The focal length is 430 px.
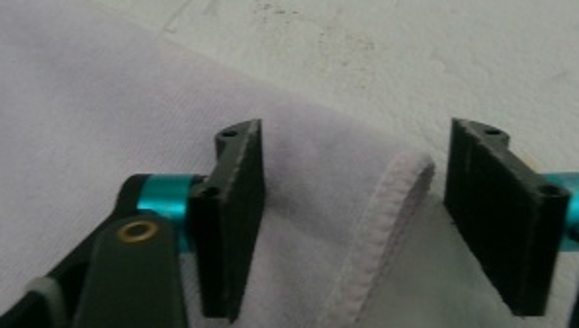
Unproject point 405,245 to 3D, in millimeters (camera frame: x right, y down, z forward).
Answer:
(27, 19, 100)

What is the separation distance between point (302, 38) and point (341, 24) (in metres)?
0.014

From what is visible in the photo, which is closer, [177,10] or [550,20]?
[550,20]

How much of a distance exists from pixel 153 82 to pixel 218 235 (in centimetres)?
6.0

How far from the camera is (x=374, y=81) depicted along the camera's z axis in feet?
0.415

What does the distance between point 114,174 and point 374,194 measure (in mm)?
65

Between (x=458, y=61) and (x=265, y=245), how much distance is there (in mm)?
81

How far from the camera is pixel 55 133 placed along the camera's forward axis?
4.79 inches

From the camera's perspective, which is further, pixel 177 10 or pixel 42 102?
pixel 177 10

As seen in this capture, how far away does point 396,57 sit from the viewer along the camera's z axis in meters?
0.129

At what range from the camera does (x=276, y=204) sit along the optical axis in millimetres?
95

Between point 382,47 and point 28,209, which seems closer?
point 28,209

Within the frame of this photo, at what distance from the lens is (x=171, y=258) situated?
0.062m

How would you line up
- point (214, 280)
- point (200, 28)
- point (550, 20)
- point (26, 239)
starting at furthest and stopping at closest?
point (200, 28)
point (550, 20)
point (26, 239)
point (214, 280)

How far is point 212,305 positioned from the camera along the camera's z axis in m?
0.075

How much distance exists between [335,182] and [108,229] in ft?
0.146

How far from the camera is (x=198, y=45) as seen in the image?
14.5 centimetres

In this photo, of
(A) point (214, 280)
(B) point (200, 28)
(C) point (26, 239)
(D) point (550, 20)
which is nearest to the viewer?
(A) point (214, 280)

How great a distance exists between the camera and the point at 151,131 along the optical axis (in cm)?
11.0

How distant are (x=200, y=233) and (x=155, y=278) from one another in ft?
0.045

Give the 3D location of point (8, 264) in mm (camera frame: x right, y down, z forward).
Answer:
(-64, 23, 102)

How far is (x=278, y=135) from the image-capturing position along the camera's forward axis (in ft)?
0.324

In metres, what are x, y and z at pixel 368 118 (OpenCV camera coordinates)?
(0.023, -0.013, 0.121)
